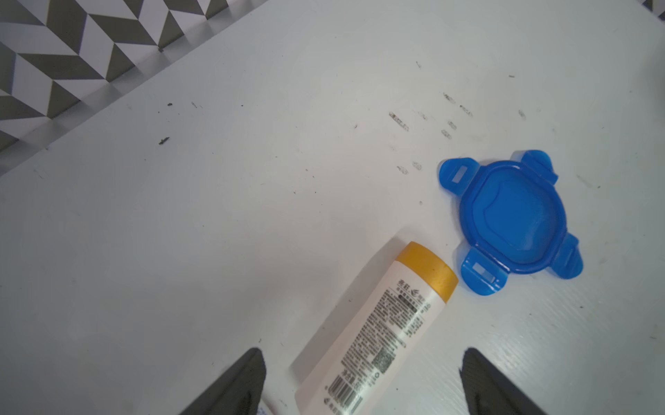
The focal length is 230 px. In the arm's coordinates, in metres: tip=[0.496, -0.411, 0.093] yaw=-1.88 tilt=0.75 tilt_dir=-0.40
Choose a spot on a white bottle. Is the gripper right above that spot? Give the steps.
White bottle: pixel (347, 382)
Where the gripper would land: (346, 332)
Offset right in the picture ≈ 0.000 m
Offset up in the picture ≈ -0.024 m
Picture right, in the arm's axes = (cos(yaw), sin(yaw)) = (cos(-1.88), sin(-1.88)) = (-0.304, -0.953)
Picture up, in the arm's axes = (-sin(yaw), cos(yaw)) = (0.953, -0.304)
Move = offset right * picture right + offset up * picture up = 0.000 * (-0.304, -0.953) + (-0.024) * (0.953, -0.304) = (-0.023, 0.007) m
Goal = tip + move = (0.496, -0.411) + (-0.023, 0.007) = (0.473, -0.404) m
Distance to move = sqrt((-0.023)^2 + 0.007^2) = 0.024 m
Lined up (within 0.02 m)? 0.024 >= 0.02, so no
